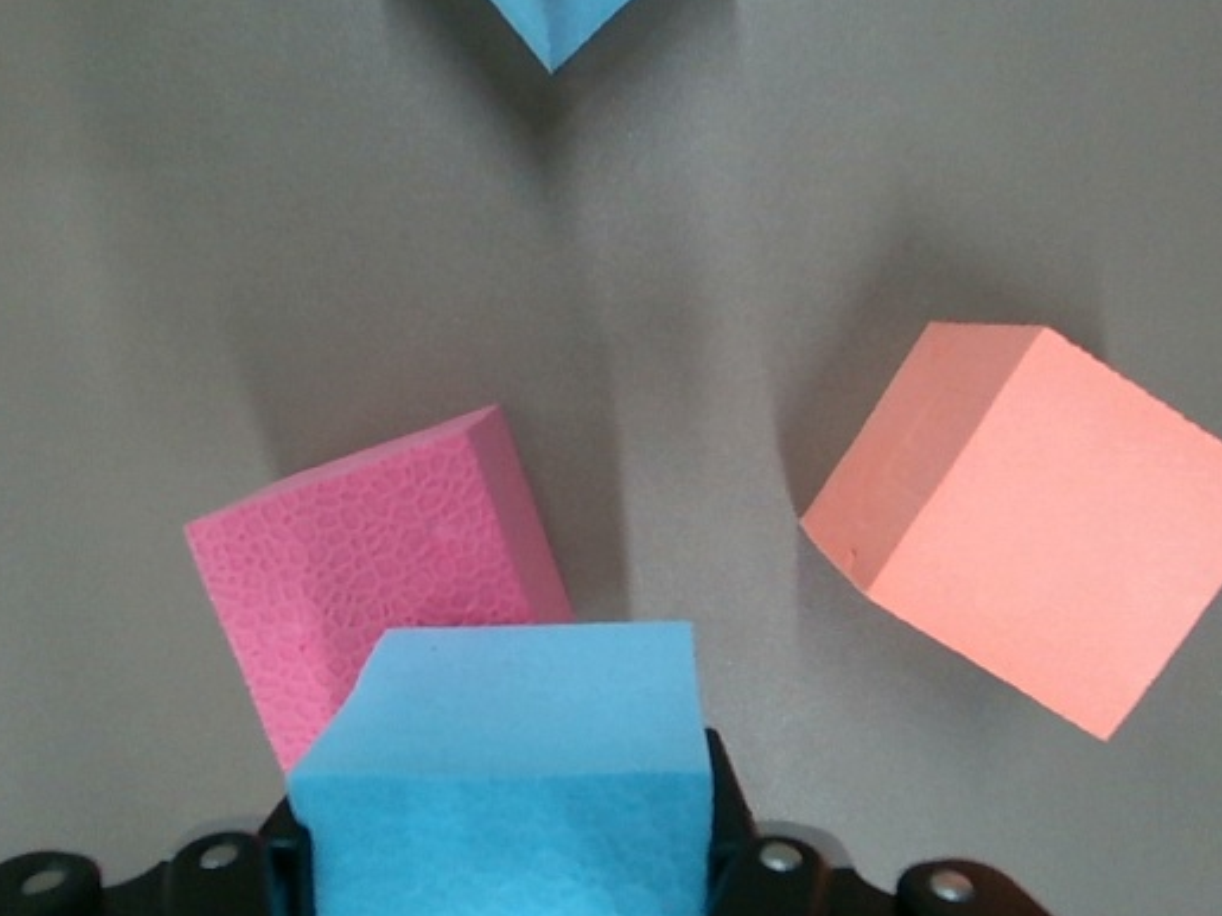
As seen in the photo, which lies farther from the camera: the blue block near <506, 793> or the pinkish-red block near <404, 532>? pinkish-red block
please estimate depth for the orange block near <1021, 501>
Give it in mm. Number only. 177
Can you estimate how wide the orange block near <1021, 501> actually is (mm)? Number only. 80
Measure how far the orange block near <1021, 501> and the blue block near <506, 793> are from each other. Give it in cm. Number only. 11.6
